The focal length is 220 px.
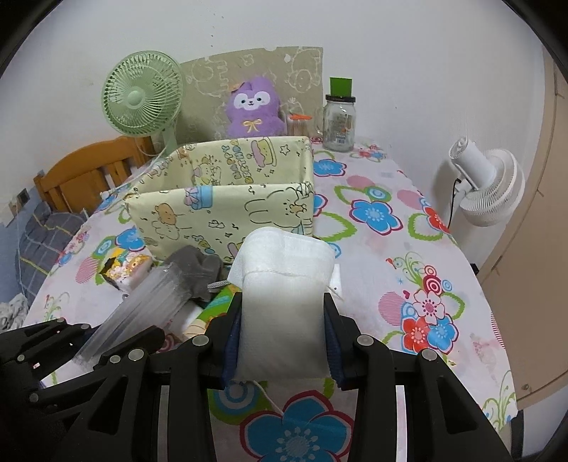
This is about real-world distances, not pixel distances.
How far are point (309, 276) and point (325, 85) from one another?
0.595 metres

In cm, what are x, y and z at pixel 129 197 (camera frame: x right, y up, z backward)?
(-15.6, 4.7, -18.0)

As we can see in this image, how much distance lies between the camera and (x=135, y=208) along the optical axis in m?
0.181

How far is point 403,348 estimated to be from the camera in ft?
0.514

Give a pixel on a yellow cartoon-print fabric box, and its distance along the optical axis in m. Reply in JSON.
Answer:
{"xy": [227, 210], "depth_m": 0.183}

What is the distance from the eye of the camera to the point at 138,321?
11.8 centimetres

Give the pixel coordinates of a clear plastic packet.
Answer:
(142, 306)

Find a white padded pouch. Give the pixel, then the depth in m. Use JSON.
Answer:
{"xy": [284, 284], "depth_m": 0.107}

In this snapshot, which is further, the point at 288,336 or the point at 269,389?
the point at 269,389

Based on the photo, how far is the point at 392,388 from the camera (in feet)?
0.163

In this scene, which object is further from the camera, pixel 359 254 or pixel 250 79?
pixel 250 79

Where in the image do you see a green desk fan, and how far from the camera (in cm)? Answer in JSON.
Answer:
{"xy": [142, 96], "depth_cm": 31.0}

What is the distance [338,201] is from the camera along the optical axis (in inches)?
12.75

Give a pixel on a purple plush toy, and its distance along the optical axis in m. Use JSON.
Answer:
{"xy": [254, 107], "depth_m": 0.449}

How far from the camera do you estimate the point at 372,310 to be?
190 millimetres

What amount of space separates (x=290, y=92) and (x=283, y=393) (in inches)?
25.52

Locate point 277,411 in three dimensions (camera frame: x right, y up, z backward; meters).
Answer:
(-0.004, -0.127, -0.130)

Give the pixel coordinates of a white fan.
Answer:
[486,185]

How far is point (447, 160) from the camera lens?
0.580 metres

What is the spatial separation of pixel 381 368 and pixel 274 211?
0.146 metres

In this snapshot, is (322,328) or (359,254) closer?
(322,328)

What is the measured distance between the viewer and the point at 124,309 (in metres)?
0.110

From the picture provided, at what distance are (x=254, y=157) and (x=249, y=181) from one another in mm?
38
